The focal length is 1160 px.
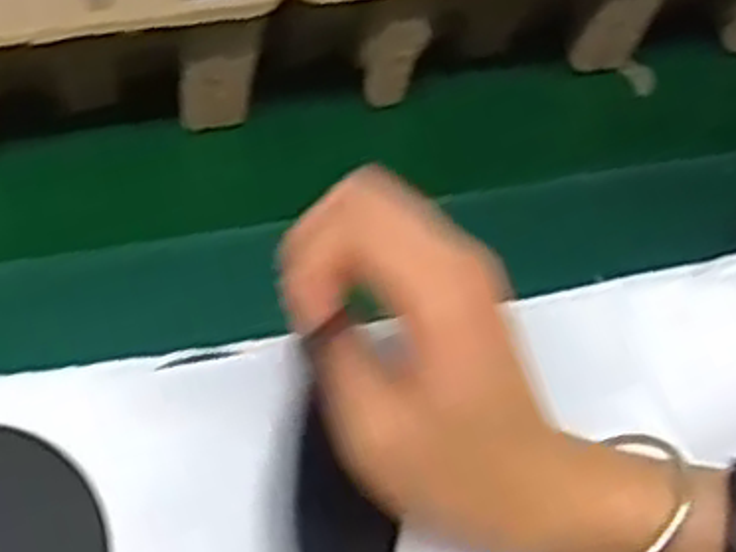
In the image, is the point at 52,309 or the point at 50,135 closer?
the point at 52,309

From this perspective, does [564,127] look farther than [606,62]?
Yes

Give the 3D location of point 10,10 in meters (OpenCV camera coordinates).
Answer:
(-0.160, -0.119, 0.504)

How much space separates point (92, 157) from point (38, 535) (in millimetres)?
304

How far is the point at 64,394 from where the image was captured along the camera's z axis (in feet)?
1.336

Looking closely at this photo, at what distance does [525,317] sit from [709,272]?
0.252 feet

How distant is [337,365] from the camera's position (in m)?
0.354

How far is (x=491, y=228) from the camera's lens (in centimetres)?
67.9

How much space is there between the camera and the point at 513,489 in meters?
0.364

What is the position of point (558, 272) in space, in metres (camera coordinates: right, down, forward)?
(0.108, -0.003, 0.673)

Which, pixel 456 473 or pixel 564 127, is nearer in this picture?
pixel 456 473

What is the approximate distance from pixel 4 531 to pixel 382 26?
31.0cm

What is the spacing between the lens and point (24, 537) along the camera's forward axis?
0.375m

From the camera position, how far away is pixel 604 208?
653 millimetres

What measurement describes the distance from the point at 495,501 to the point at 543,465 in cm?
1.8

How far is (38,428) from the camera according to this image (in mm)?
392

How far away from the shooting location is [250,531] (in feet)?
1.239

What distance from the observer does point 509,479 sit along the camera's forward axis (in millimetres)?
363

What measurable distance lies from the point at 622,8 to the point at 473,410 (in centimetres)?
33.6

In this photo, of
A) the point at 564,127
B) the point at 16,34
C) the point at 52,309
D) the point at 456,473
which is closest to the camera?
the point at 456,473

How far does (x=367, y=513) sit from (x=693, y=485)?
0.102 m

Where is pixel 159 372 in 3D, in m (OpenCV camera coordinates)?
(-0.075, 0.034, 0.417)

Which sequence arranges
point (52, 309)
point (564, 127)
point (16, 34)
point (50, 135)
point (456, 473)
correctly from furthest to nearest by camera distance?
point (564, 127)
point (50, 135)
point (52, 309)
point (16, 34)
point (456, 473)
